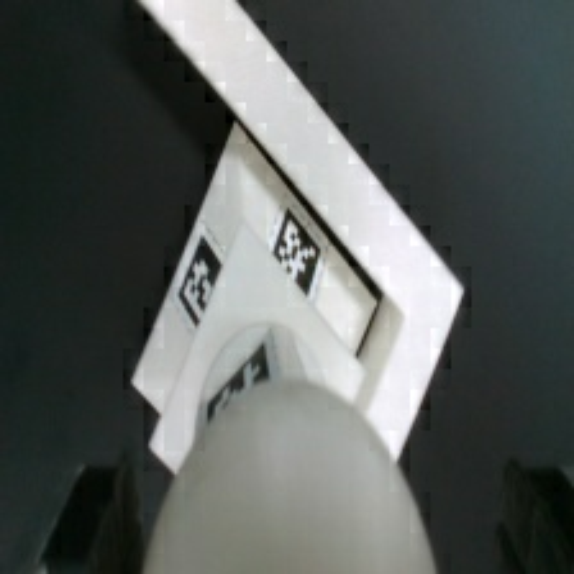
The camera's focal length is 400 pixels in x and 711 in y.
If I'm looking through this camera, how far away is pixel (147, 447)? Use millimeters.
The depth is 202 millimeters.
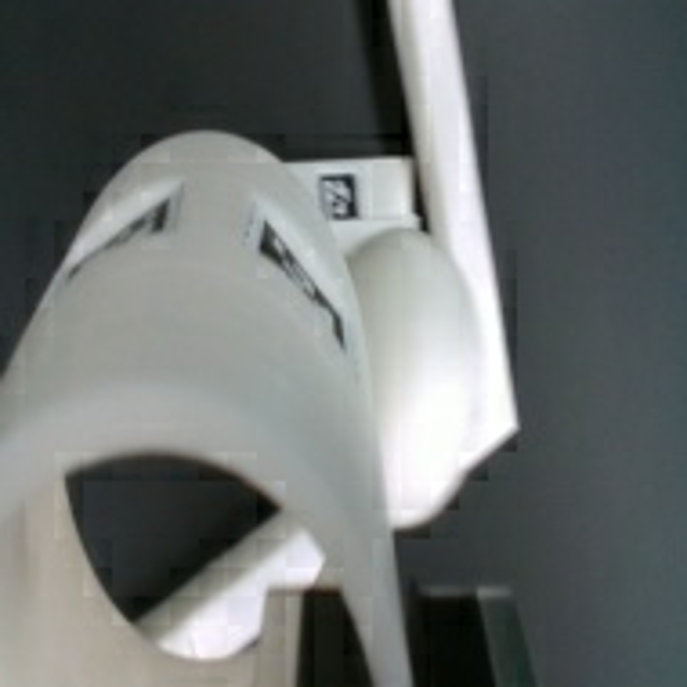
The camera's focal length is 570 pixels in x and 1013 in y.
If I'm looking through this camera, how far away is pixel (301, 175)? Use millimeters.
The depth is 302 millimeters.
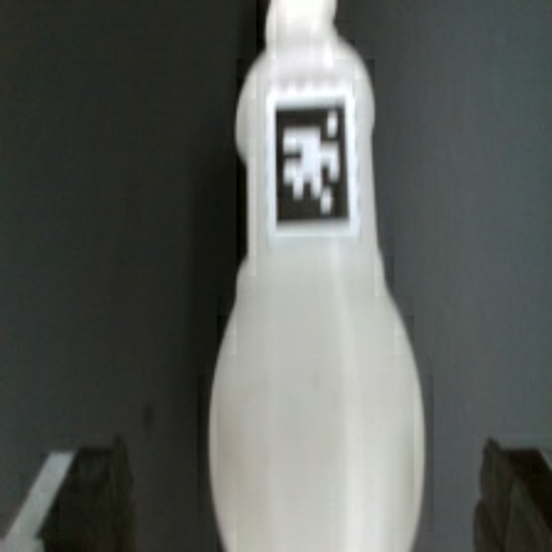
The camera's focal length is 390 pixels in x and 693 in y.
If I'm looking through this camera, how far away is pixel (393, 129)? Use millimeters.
The depth is 155 millimeters.
